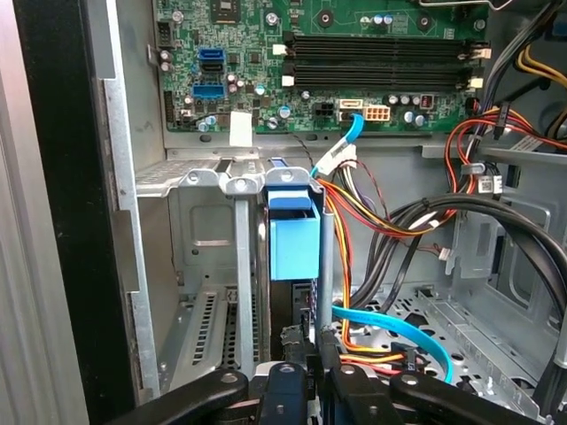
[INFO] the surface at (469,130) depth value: 11.2 inches.
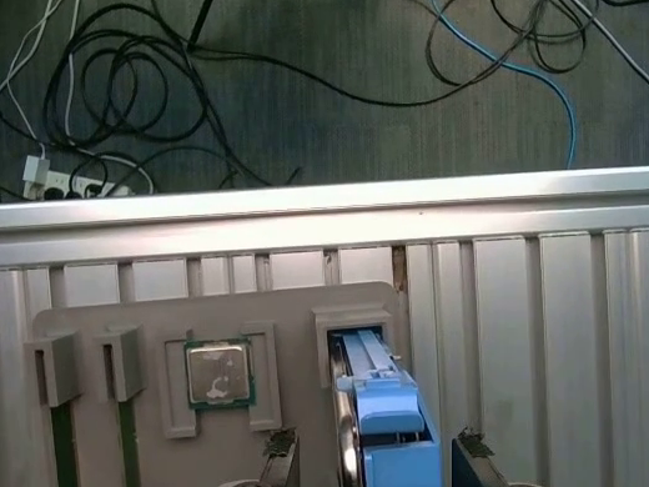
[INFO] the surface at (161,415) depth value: 10.6 inches.
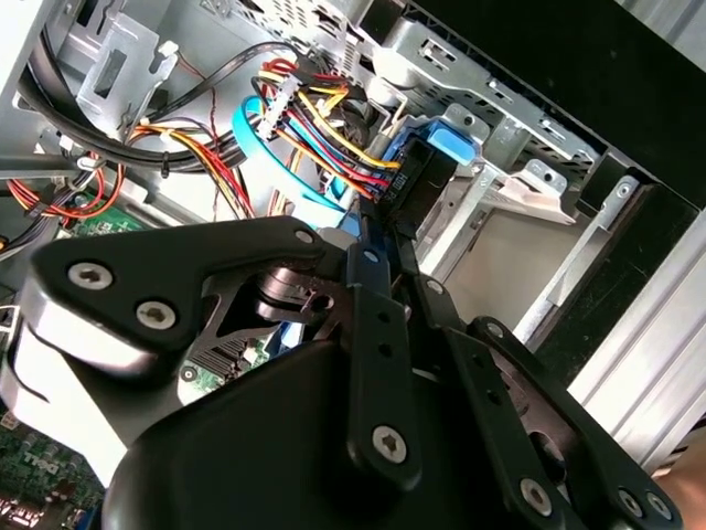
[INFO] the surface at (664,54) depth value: 5.4 inches.
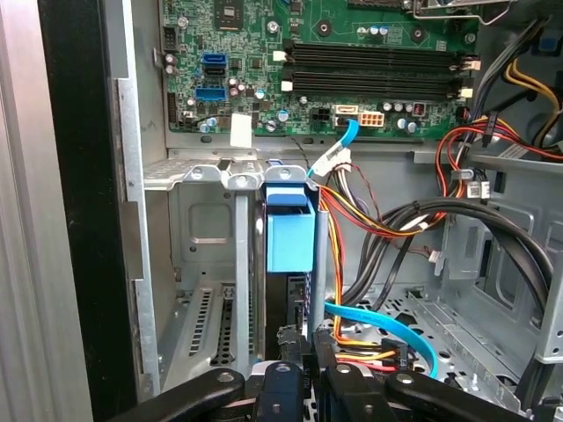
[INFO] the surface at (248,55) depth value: 10.4 inches.
